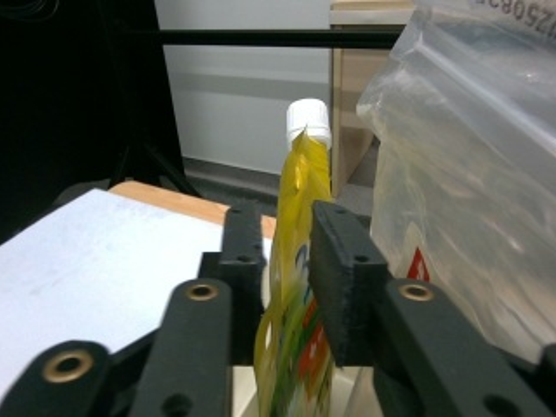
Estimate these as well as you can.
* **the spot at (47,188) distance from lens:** 141.6 centimetres
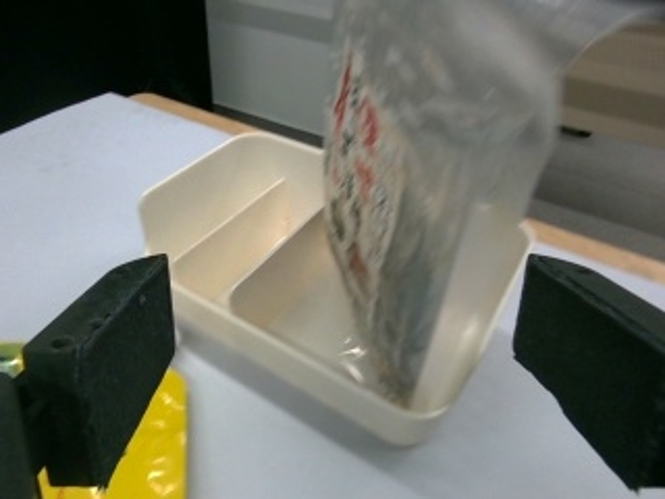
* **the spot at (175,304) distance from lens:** 30.6 centimetres
